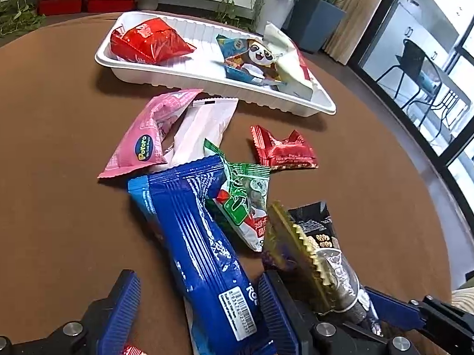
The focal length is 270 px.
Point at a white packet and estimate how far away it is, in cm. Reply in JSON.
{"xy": [203, 125], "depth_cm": 20.2}
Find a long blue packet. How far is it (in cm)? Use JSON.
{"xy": [203, 273], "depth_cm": 12.2}
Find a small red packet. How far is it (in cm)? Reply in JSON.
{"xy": [283, 149], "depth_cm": 22.3}
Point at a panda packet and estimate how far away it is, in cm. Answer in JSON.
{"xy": [253, 55], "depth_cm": 25.4}
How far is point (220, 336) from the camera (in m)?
0.114
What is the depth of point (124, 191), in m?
0.168
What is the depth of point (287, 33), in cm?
178.5
